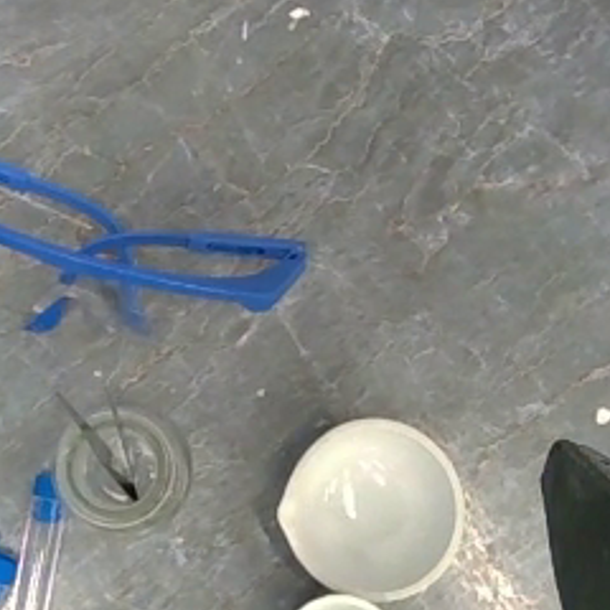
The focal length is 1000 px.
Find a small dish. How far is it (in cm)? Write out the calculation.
Position in the image: (369, 512)
Opposite edges: (310, 446), (438, 574)
Apparent size = √((438 − 310)² + (574 − 446)²) = 181 px
Physical size ≈ 6.5 cm
Distance from the camera = focal length × physical size ÷ apparent size = 1000 × 6.5 ÷ 181 = 35.9 cm
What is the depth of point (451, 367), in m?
0.392
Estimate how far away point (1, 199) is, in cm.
38.7
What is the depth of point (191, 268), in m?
0.389
